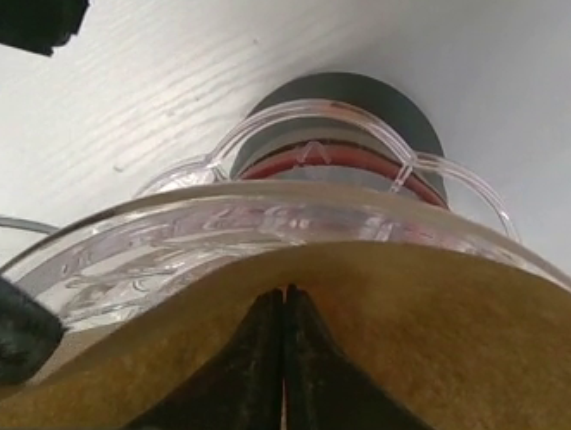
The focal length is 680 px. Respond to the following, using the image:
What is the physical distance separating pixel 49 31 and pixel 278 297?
0.209 feet

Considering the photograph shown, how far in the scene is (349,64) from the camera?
0.891ft

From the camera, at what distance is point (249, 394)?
88 millimetres

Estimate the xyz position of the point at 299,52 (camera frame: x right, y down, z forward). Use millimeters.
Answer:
(6, -65, 272)

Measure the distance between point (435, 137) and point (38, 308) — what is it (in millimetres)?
228

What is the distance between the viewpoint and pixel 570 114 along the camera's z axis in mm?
269

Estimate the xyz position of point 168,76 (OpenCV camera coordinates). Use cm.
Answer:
(-4.8, -5.7, 28.0)

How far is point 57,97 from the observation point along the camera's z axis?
0.941 ft

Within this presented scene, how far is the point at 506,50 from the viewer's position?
265mm

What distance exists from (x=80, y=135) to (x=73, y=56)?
0.033 m

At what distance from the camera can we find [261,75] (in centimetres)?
27.6

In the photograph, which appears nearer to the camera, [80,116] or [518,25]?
[518,25]

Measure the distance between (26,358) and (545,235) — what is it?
10.09 inches

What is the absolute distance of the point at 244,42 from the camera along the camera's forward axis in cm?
27.3

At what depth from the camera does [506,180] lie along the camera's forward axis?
10.98 inches

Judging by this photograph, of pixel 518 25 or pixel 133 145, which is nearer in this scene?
pixel 518 25

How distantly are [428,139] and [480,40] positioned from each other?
0.043 m

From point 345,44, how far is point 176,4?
7.0 centimetres

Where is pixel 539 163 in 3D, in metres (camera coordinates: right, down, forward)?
(0.105, -0.021, 0.275)

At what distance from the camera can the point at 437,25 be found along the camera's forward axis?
264mm
